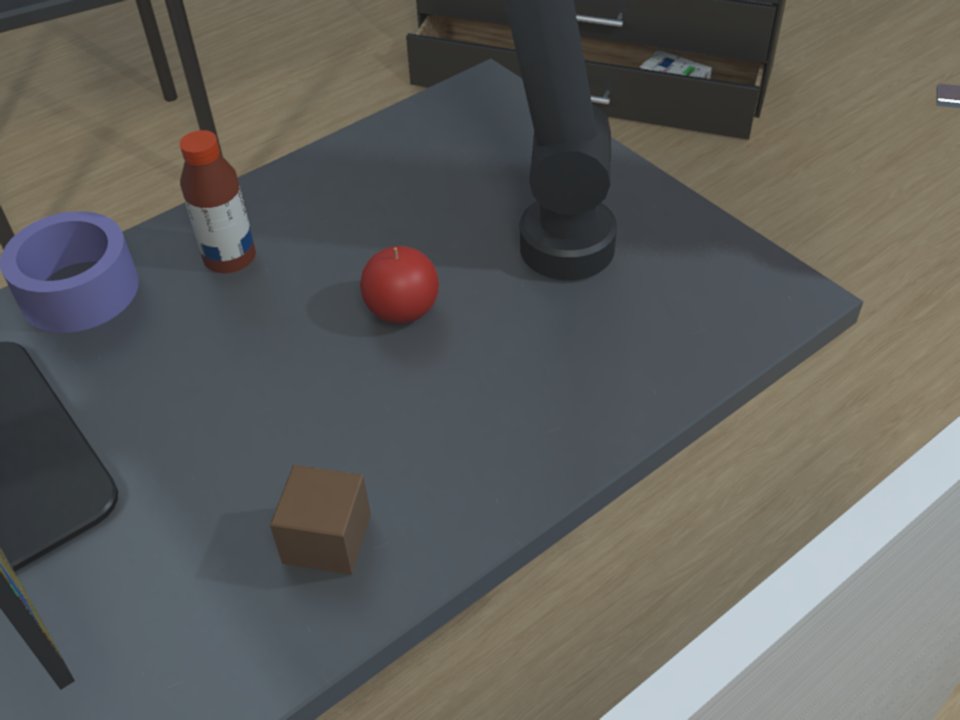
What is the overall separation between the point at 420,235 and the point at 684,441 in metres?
0.313

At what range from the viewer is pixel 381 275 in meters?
0.849

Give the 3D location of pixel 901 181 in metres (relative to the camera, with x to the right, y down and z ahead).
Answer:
(0.780, -0.331, 1.950)

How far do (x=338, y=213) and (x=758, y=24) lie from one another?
49.16 inches

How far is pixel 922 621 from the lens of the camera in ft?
2.066

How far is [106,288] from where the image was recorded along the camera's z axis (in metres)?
0.883

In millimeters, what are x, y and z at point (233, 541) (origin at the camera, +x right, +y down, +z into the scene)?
(-175, 129, 749)

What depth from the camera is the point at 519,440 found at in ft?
2.632

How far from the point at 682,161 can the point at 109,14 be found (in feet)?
4.537

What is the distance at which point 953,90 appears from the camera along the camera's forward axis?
2.640 ft

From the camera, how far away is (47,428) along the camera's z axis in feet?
2.660

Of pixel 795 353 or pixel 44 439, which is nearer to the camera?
pixel 44 439

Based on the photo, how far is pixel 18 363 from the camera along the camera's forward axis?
0.858 metres

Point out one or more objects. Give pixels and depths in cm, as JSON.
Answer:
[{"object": "cube", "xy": [321, 519], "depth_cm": 69.9}]

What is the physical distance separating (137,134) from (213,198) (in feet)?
4.481

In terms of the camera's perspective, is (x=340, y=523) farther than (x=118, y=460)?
No

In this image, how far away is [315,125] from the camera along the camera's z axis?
2.122 metres

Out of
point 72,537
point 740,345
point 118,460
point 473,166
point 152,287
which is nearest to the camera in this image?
point 72,537
